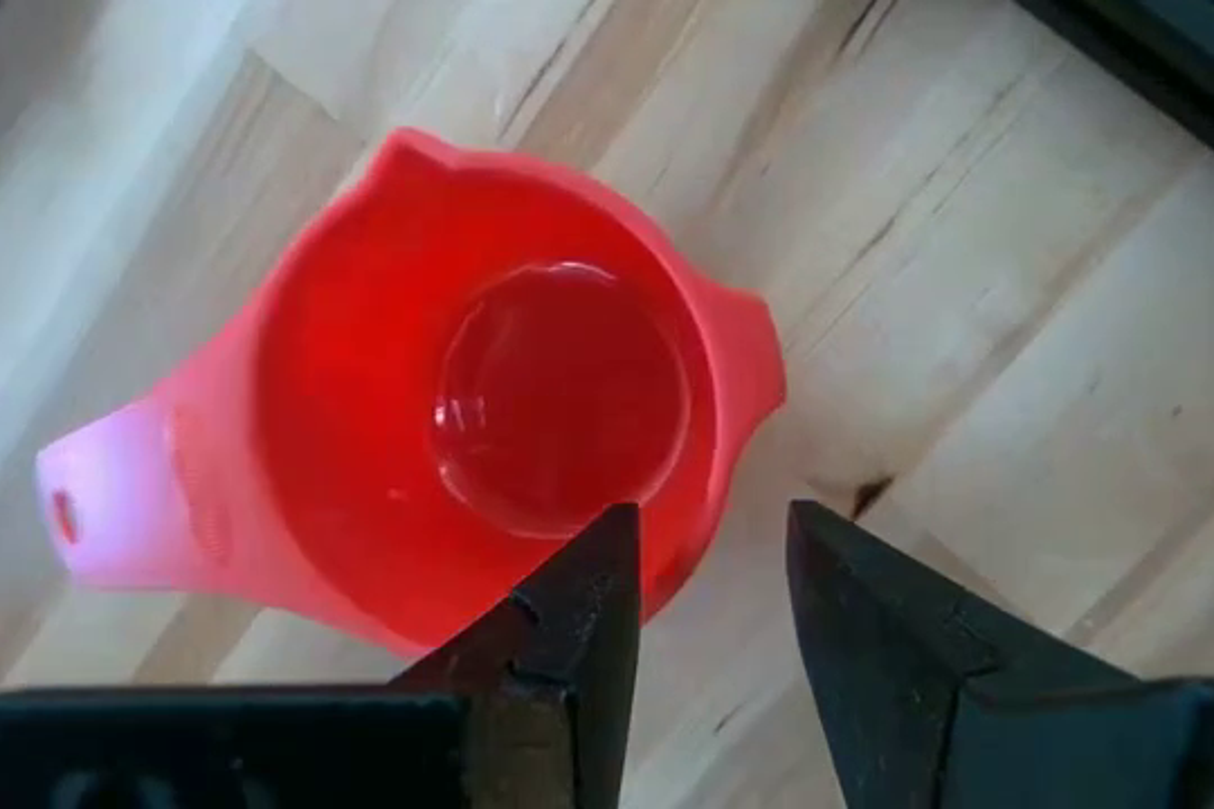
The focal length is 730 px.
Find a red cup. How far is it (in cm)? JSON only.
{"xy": [482, 416], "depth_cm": 15.6}
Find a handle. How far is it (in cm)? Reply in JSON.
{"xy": [109, 506], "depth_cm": 13.2}
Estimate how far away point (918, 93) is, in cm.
14.3
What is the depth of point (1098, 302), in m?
0.141
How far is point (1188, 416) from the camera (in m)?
0.140
